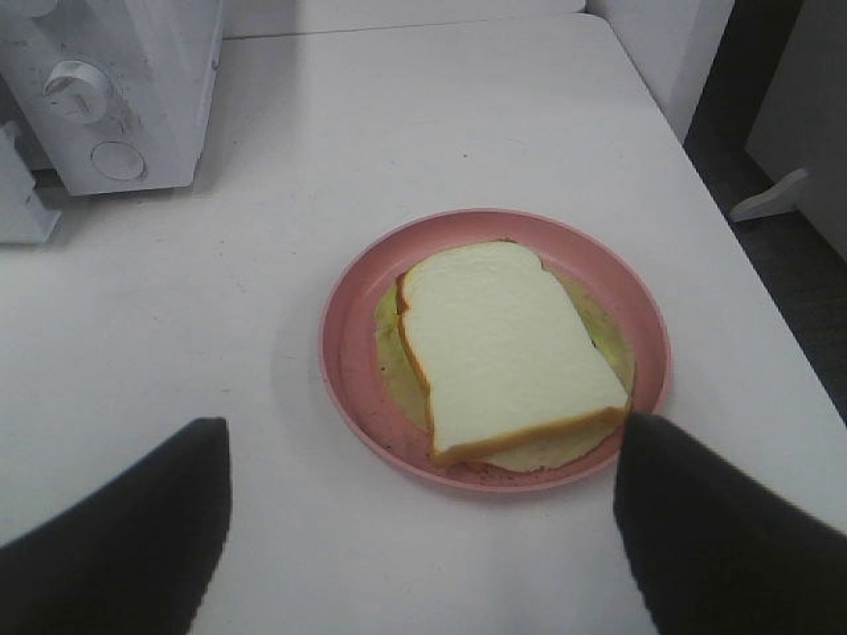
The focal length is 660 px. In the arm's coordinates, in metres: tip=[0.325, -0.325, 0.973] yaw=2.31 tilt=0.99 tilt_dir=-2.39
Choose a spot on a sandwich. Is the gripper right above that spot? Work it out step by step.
Sandwich: pixel (510, 344)
Spot straight below the gripper: below the image
Gap right in the image: about 0.052 m
Gap up in the image: about 0.148 m
Image right, in the arm's axes = (cos(yaw), sin(yaw)) = (cos(2.31), sin(2.31)) = (-0.674, 0.739)
Image up, in the arm's axes = (-sin(yaw), cos(yaw)) = (-0.739, -0.674)
Move = gap right * image right + gap up * image up = 0.052 * (-0.674, 0.739) + 0.148 * (-0.739, -0.674) = (-0.144, -0.061) m
Target = tip + move = (0.325, -0.325) + (-0.144, -0.061) = (0.181, -0.386) m
Distance to move = sqrt((-0.144)^2 + (-0.061)^2) = 0.156 m
Lined up (within 0.02 m)? 0.156 >= 0.02, so no
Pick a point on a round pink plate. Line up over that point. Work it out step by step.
Round pink plate: pixel (359, 372)
Spot straight below the gripper: below the image
Gap right in the image: about -0.036 m
Gap up in the image: about 0.153 m
Image right, in the arm's axes = (cos(yaw), sin(yaw)) = (cos(2.31), sin(2.31)) = (-0.674, 0.739)
Image up, in the arm's axes = (-sin(yaw), cos(yaw)) = (-0.739, -0.674)
Move = gap right * image right + gap up * image up = -0.036 * (-0.674, 0.739) + 0.153 * (-0.739, -0.674) = (-0.089, -0.130) m
Target = tip + move = (0.325, -0.325) + (-0.089, -0.130) = (0.236, -0.455) m
Distance to move = sqrt((-0.089)^2 + (-0.130)^2) = 0.158 m
Lined up to begin with (within 0.02 m)? 0.158 >= 0.02, so no
